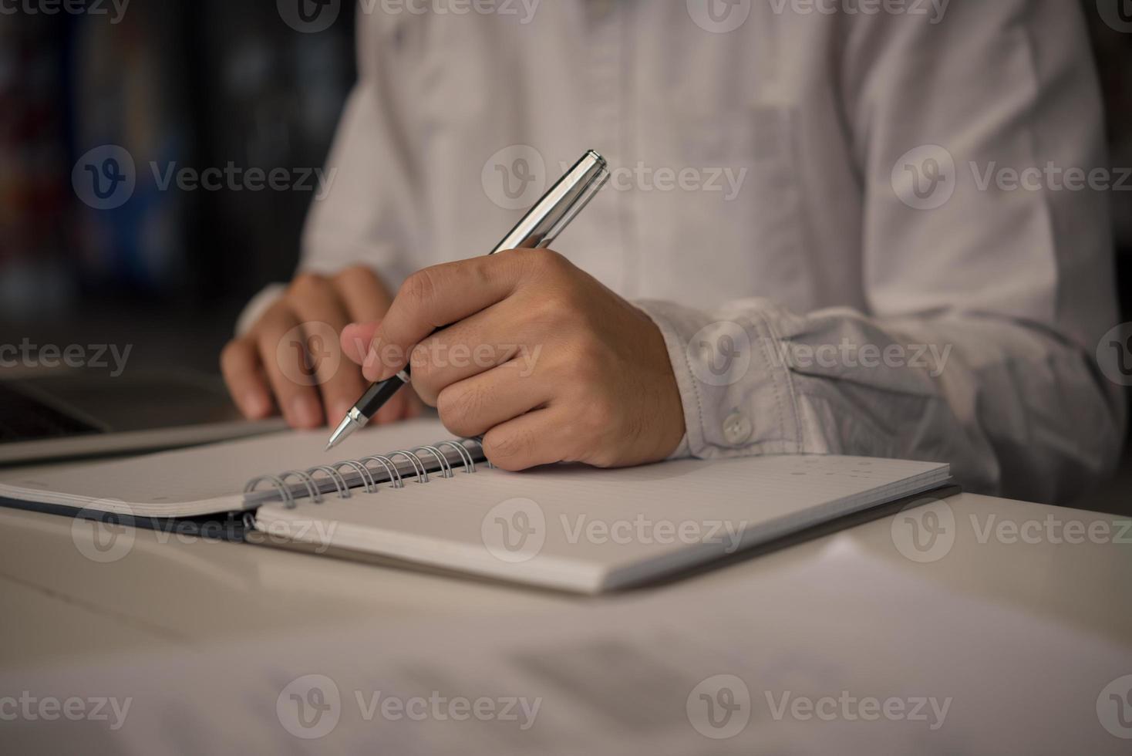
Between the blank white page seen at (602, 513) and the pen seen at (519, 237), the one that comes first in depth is the blank white page.
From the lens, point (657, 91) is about 72 cm away.
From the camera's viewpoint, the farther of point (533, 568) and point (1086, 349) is point (1086, 349).
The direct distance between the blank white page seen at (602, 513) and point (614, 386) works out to 7 cm.
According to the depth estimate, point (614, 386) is 45 cm from the camera.
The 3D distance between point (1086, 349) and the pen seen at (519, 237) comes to 29 cm.
